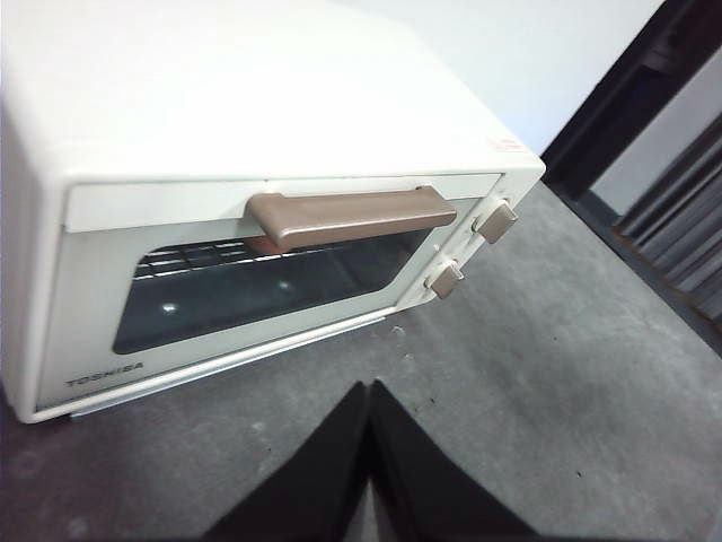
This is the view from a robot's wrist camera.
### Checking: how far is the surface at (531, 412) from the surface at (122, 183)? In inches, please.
~18.3 inches

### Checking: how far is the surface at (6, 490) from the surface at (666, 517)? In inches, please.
~22.4 inches

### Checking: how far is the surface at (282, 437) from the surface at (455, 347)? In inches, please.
~9.2 inches

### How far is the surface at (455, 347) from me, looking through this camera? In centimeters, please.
About 54.6 centimeters.

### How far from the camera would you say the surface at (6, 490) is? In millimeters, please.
Somewhere near 276 millimeters.

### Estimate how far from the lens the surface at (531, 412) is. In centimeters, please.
Estimated at 53.2 centimeters.

